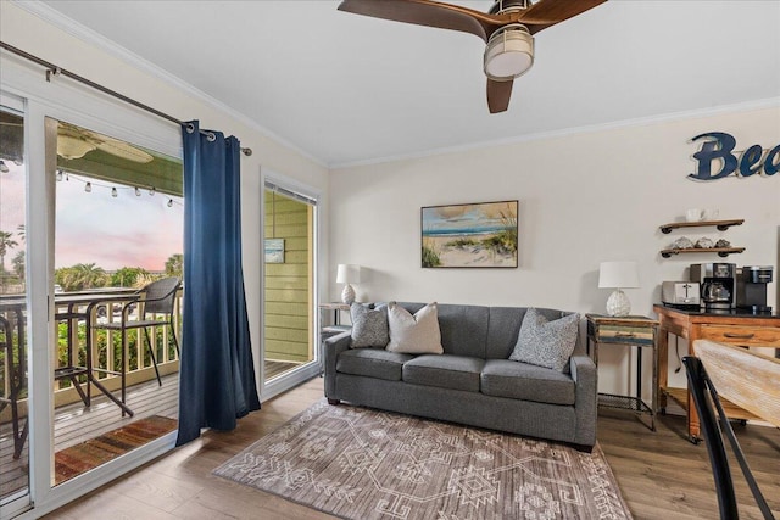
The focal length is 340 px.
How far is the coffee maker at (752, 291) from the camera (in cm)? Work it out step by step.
Edge pixels: (756, 265), (756, 312)
Physical span ≈ 37.2 cm
Span in the image = 312 - 265 = 47 px
Depth = focal length × physical span / span in the image = 340 × 37.2 / 47 = 269.1 cm
